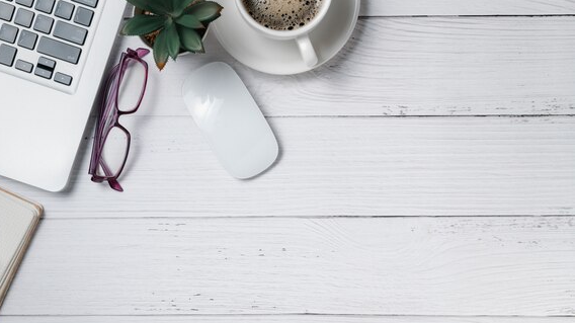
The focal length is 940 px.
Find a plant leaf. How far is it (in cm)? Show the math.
Location: (143, 24)
Endpoints: (121, 29), (165, 19)
Size in pixels = sqrt((165 - 121)^2 + (29 - 19)^2) = 45 px
True size ≈ 3.9 cm
Depth = focal length * true size / size in pixels = 940 * 3.9 / 45 = 81.5 cm
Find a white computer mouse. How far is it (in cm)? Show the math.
Location: (230, 120)
Endpoints: (198, 69), (261, 171)
Size in pixels = sqrt((261 - 198)^2 + (171 - 69)^2) = 120 px
True size ≈ 11.4 cm
Depth = focal length * true size / size in pixels = 940 * 11.4 / 120 = 89.3 cm
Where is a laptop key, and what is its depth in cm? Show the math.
Location: (59, 50)
Endpoints: (38, 43), (79, 57)
Size in pixels = sqrt((79 - 38)^2 + (57 - 43)^2) = 43 px
True size ≈ 4.0 cm
Depth = focal length * true size / size in pixels = 940 * 4.0 / 43 = 87.4 cm
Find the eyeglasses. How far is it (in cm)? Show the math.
Location: (111, 113)
Endpoints: (101, 181), (134, 51)
Size in pixels = sqrt((134 - 101)^2 + (181 - 51)^2) = 134 px
True size ≈ 13.0 cm
Depth = focal length * true size / size in pixels = 940 * 13.0 / 134 = 91.2 cm
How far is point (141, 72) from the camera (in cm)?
90.8
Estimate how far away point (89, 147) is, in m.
0.913
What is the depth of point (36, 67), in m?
0.871
